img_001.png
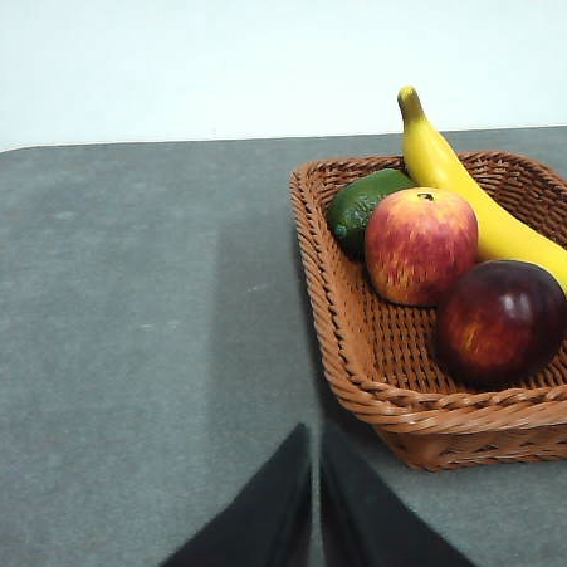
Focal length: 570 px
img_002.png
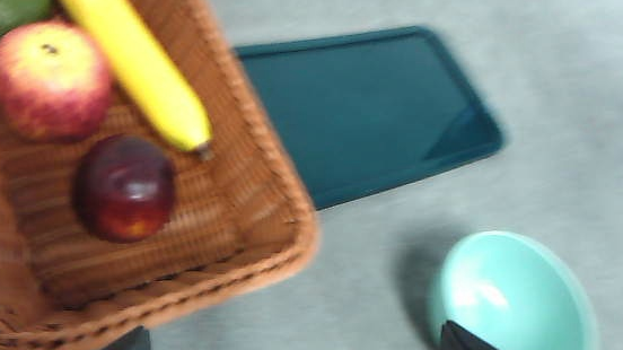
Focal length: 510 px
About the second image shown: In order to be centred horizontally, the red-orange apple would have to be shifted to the right.
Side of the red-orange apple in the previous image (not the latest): right.
